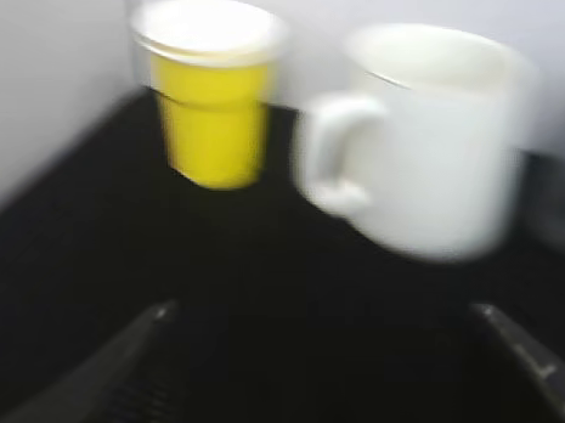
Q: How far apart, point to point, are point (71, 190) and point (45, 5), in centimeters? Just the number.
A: 12.4
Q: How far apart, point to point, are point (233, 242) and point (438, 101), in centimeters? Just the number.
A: 11.7
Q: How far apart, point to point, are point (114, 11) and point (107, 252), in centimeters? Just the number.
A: 22.9
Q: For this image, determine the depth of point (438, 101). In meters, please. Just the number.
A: 0.242
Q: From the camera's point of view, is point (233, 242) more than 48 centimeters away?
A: No
